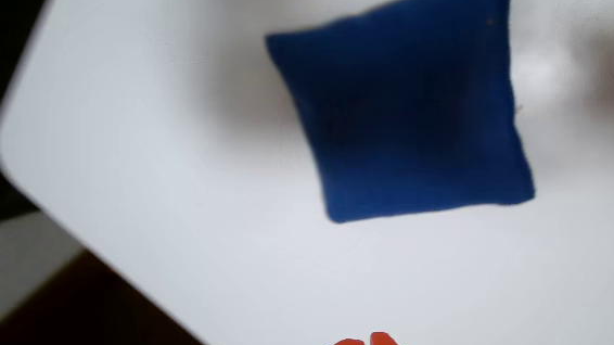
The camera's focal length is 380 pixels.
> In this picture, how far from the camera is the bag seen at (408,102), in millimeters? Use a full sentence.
From where the picture was taken, the bag seen at (408,102) is about 202 millimeters away.
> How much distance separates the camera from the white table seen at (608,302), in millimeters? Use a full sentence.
The white table seen at (608,302) appears at a camera distance of 227 millimeters.
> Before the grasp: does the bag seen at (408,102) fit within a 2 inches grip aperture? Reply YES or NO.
NO.
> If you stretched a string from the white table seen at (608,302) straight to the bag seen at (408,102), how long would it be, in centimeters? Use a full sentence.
Going straight from the white table seen at (608,302) to the bag seen at (408,102) covers 17.3 centimeters.
